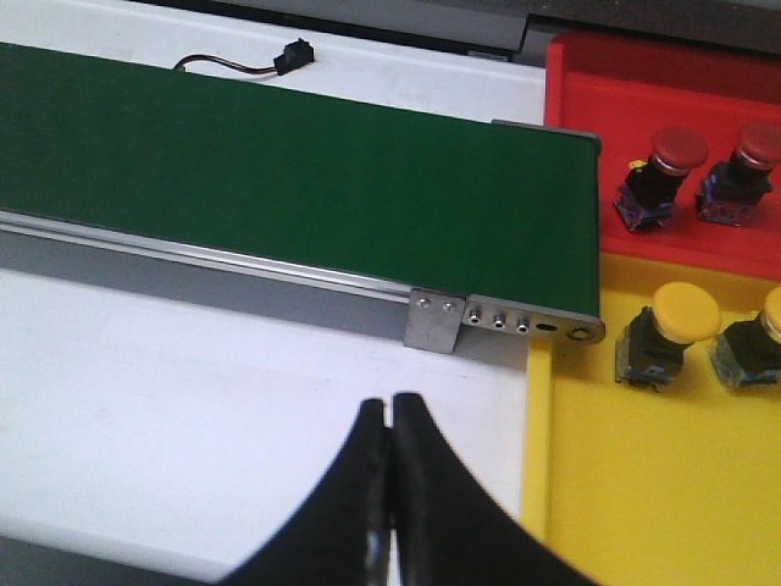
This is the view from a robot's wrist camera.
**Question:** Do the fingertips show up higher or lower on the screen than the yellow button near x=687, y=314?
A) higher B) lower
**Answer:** B) lower

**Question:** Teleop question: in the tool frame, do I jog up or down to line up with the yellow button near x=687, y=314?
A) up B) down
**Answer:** B) down

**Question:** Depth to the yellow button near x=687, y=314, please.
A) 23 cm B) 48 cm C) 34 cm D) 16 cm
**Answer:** C) 34 cm

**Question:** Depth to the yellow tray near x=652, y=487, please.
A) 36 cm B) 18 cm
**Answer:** A) 36 cm

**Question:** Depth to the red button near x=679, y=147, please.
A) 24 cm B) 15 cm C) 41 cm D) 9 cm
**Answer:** C) 41 cm

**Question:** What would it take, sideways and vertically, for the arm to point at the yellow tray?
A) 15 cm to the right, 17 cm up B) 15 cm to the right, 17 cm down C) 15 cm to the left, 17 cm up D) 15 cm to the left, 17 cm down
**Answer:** B) 15 cm to the right, 17 cm down

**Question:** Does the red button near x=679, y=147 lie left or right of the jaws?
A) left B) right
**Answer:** B) right

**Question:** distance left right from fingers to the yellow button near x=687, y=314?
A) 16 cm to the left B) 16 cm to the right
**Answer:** B) 16 cm to the right

